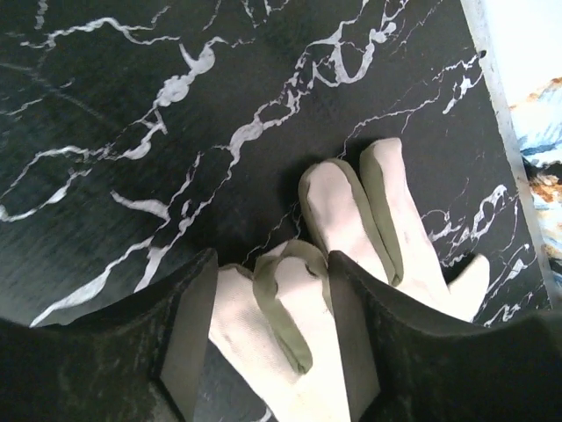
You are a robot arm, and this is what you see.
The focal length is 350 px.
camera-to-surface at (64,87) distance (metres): 0.115
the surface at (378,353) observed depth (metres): 0.079
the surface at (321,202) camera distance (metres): 0.157
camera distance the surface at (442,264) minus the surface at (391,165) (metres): 0.061
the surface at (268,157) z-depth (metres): 0.155
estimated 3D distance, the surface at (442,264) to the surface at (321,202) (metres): 0.125
